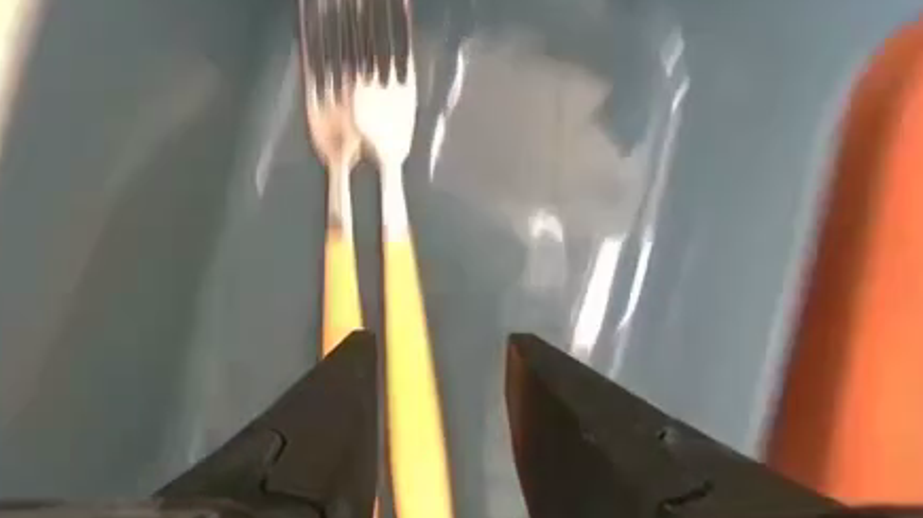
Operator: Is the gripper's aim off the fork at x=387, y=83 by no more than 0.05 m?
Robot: yes
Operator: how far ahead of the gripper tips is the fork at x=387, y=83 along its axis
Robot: 0.154 m
